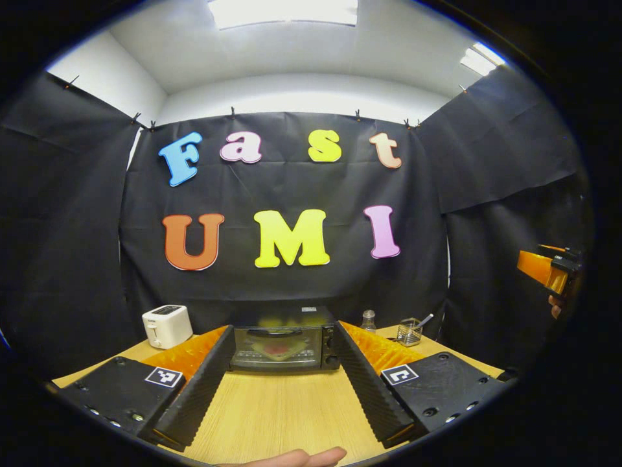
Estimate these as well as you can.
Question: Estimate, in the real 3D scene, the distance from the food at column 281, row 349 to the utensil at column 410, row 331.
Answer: 16.2 inches

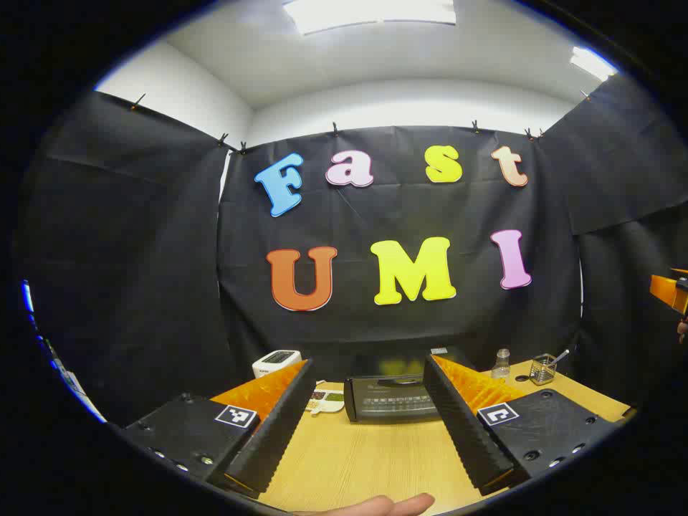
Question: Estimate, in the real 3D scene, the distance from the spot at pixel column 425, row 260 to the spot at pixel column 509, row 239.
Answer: 16.1 inches

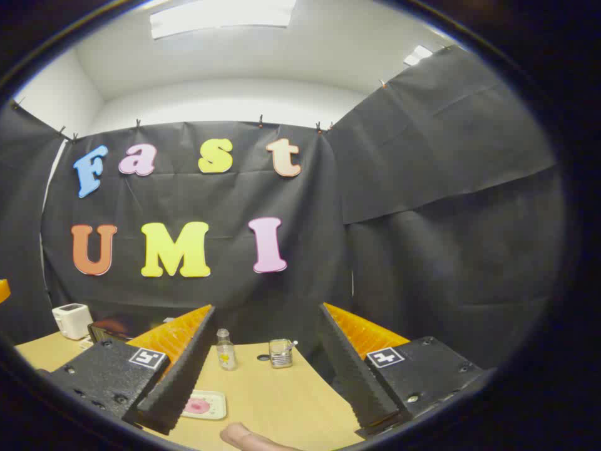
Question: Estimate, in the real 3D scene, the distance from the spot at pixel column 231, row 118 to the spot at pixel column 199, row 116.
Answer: 9.0 inches

